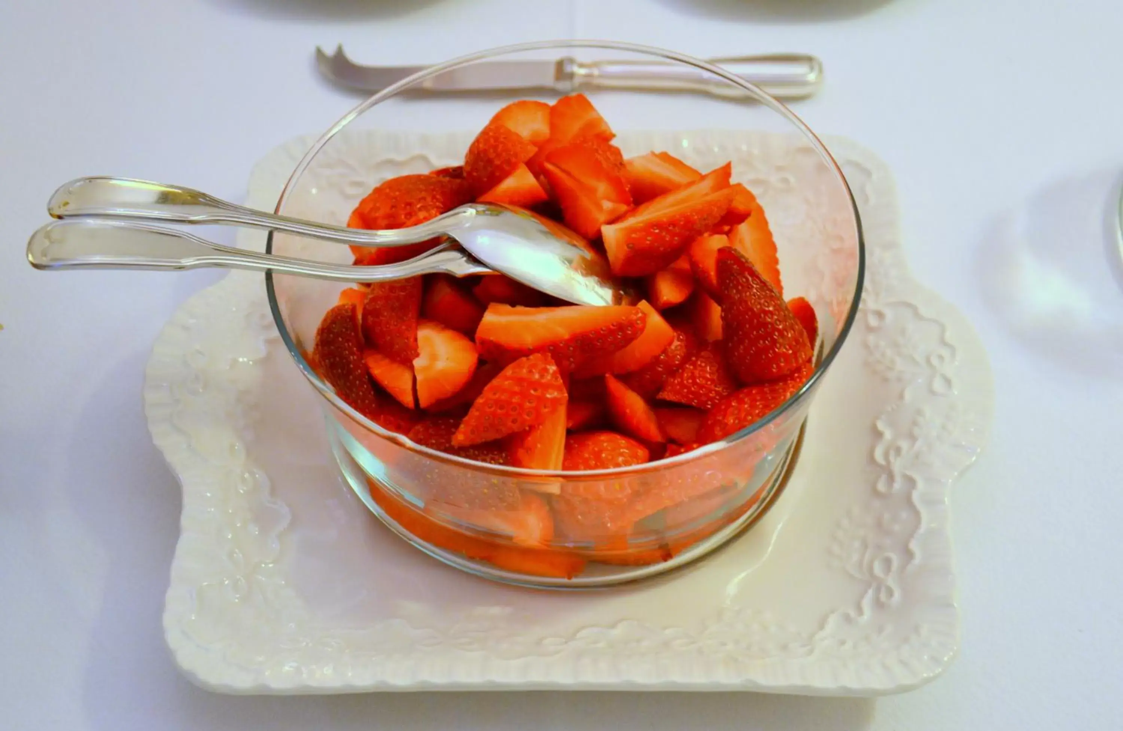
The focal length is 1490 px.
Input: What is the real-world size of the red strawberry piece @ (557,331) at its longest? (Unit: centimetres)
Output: The maximum extent of the red strawberry piece @ (557,331) is roughly 5.1 centimetres.
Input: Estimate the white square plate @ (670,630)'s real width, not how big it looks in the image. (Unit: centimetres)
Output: Edge to edge, the white square plate @ (670,630) spans 24.3 centimetres.
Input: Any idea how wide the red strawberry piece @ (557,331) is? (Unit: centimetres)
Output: Width-wise, the red strawberry piece @ (557,331) comes in at 1.9 centimetres.
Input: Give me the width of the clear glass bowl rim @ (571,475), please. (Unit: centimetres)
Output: Edge to edge, the clear glass bowl rim @ (571,475) spans 18.1 centimetres.
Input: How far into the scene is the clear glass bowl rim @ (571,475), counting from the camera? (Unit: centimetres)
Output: Relative to the camera, the clear glass bowl rim @ (571,475) sits at a depth of 41.5 centimetres.
